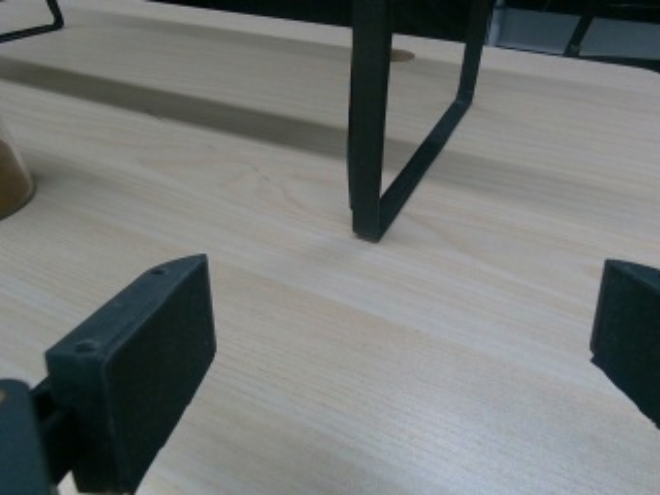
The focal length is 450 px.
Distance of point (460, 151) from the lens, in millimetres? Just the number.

129

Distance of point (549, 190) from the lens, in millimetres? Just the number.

111

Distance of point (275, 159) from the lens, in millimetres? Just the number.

125

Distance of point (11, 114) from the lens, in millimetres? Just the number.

152

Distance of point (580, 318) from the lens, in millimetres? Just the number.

77

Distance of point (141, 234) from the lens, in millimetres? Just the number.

99

